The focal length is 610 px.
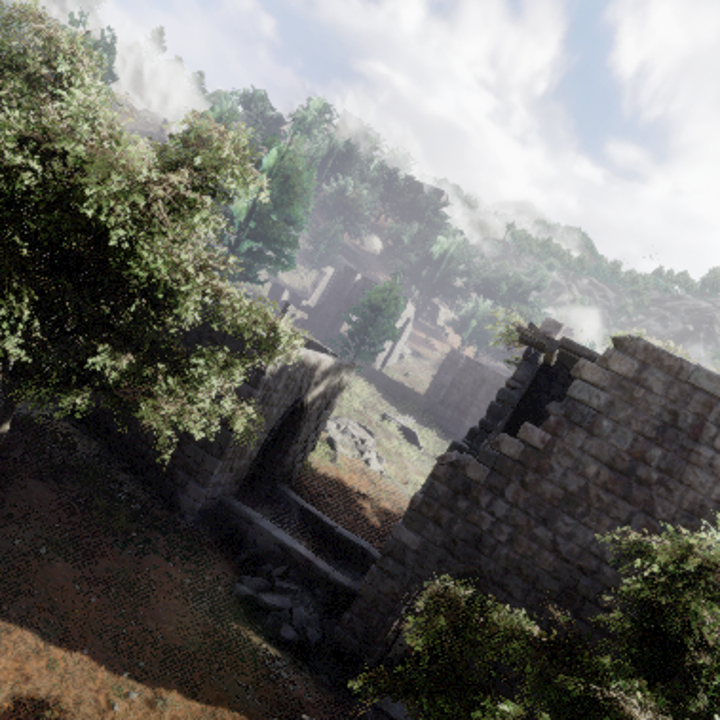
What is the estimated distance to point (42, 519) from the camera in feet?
38.2

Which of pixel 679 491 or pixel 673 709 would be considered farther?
pixel 679 491

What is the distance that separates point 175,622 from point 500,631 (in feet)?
22.6

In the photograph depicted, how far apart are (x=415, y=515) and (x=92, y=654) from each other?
7.13 m

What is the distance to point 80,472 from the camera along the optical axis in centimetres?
1388

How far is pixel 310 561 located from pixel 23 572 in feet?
23.3

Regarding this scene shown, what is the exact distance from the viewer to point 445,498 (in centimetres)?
1326

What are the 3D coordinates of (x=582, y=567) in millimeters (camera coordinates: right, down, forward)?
(4504, 4243, 12245)

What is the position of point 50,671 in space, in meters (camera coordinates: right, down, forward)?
(-4.84, 4.85, 8.66)

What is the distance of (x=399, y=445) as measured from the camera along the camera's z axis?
3636 centimetres

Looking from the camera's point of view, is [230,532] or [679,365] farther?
[230,532]

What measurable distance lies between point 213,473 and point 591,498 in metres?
8.87

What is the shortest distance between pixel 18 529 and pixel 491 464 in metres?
9.58

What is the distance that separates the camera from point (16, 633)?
8.86 meters

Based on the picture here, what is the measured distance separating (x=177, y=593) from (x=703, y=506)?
34.7 feet

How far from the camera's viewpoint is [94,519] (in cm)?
1265

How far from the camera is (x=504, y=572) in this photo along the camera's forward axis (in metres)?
12.7

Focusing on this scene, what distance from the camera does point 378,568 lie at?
533 inches

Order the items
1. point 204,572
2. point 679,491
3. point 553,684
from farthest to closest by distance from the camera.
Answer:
point 204,572 > point 679,491 > point 553,684

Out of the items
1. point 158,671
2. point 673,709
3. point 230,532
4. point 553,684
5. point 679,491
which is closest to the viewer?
point 673,709

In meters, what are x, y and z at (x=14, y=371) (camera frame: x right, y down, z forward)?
(-6.22, 0.22, 10.60)

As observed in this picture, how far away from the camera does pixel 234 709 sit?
33.0 ft

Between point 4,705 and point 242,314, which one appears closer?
point 4,705
